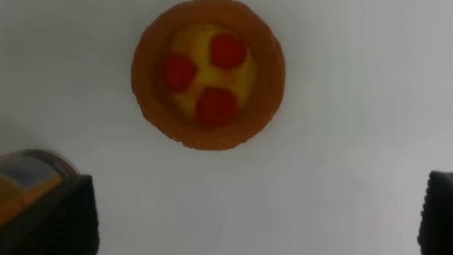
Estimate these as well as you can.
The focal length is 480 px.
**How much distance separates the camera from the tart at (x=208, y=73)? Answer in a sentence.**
I'd say 22.5 centimetres.

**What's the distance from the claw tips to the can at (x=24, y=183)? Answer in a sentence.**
Distance is 14.9 centimetres.

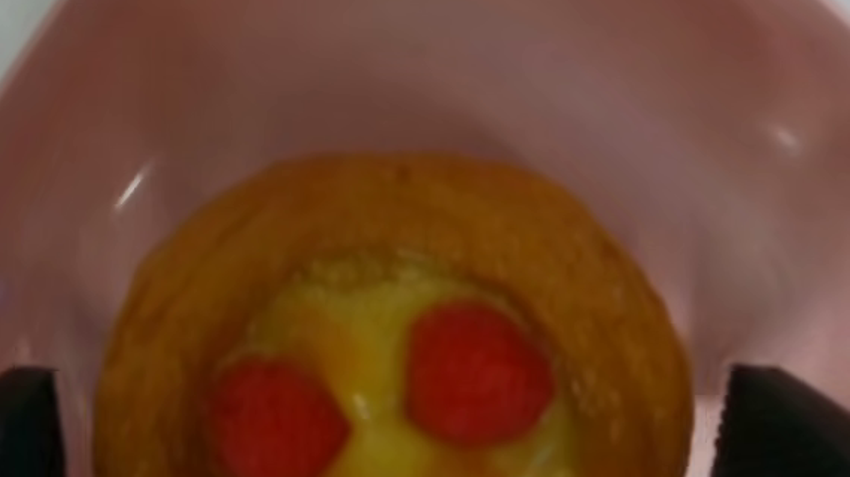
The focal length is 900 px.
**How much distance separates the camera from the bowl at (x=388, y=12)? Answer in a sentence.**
I'd say 13.5 centimetres.

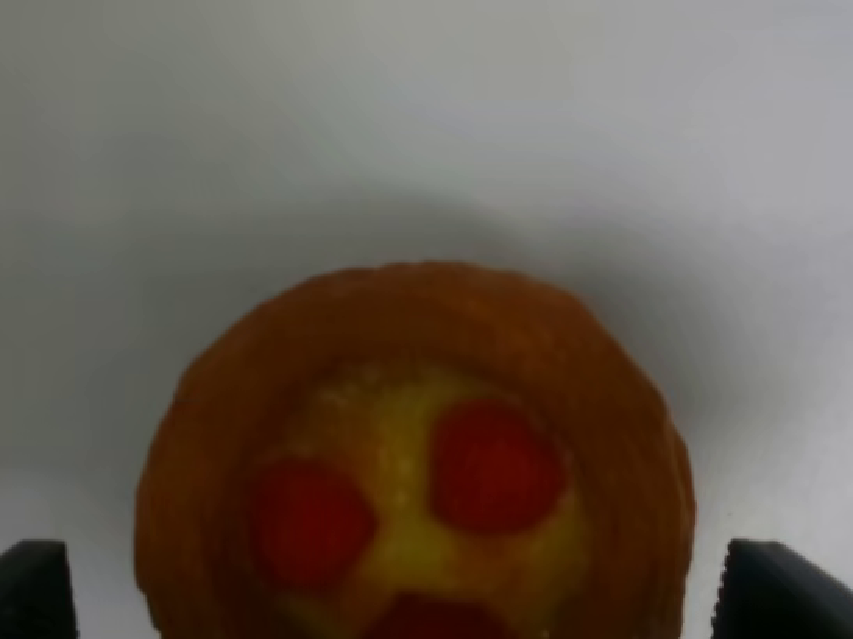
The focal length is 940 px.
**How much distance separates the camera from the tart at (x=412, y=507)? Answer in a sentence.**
I'd say 11.8 centimetres.

